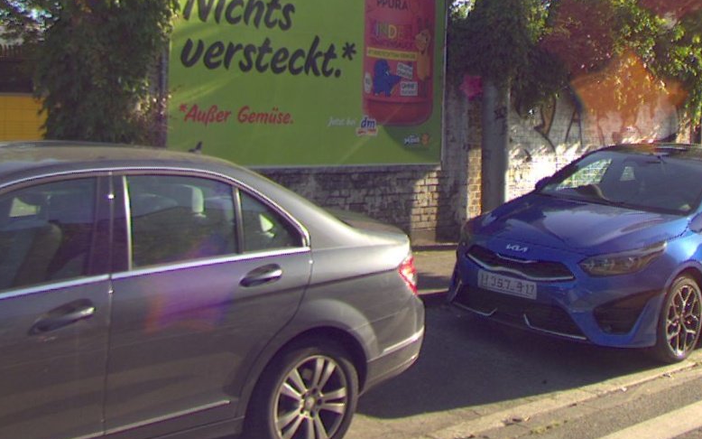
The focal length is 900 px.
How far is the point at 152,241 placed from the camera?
4.69m

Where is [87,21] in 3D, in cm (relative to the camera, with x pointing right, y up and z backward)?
(-221, 159, -735)

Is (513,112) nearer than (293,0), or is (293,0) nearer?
(293,0)

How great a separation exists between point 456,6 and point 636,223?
14.9 ft

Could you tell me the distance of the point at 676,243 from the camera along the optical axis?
6.28m

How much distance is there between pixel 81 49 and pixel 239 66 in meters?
1.60

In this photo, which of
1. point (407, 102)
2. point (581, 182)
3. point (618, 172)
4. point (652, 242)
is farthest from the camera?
point (407, 102)

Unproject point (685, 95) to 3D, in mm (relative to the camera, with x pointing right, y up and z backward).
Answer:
(5056, 1803, -13483)

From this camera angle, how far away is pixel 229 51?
27.3ft

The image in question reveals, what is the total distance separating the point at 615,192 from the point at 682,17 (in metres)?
5.07

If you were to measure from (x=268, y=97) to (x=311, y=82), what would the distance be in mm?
563

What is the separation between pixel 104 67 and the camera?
7387 mm

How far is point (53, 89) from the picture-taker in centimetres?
753

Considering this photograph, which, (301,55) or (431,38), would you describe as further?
(431,38)

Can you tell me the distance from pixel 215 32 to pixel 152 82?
0.78 m

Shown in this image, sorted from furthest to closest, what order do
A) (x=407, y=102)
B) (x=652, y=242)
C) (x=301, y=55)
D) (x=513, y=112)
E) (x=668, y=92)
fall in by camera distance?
(x=668, y=92) → (x=513, y=112) → (x=407, y=102) → (x=301, y=55) → (x=652, y=242)

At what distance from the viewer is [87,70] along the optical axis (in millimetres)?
7344

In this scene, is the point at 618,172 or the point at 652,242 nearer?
the point at 652,242

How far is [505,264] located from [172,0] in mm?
3592

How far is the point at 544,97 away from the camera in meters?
11.2

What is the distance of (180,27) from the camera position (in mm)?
7996

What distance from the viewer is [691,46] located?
1356 cm

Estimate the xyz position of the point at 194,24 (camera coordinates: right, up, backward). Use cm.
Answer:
(-143, 171, -808)
